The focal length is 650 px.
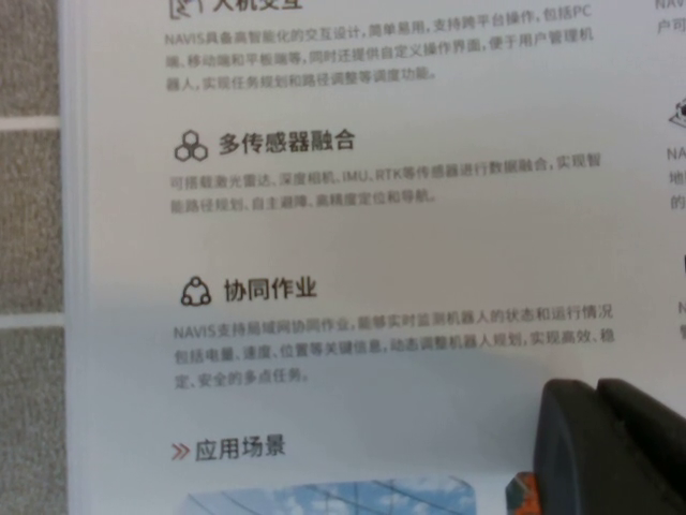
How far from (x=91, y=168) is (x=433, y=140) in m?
0.075

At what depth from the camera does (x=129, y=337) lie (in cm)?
14.0

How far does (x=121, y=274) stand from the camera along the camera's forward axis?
0.463ft

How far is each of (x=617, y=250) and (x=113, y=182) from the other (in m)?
0.109

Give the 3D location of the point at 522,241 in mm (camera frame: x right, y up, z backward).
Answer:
(39, 5, -137)

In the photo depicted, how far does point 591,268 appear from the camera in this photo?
0.447 ft

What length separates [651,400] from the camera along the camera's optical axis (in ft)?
0.335

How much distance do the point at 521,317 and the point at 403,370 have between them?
2.7cm

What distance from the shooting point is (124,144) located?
14.4 cm

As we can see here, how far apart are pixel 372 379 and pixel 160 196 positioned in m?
0.061

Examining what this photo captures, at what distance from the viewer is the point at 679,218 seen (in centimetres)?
13.6

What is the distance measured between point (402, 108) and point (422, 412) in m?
0.065

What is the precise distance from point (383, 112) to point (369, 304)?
43 mm

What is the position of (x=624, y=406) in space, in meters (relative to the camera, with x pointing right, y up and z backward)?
(0.043, -0.021, -0.099)

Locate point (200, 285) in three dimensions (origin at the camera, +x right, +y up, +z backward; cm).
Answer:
(-3.0, -0.4, -14.0)

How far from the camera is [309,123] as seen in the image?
14.3 cm

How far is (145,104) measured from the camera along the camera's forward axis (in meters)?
0.145

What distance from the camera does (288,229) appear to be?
13.9 cm
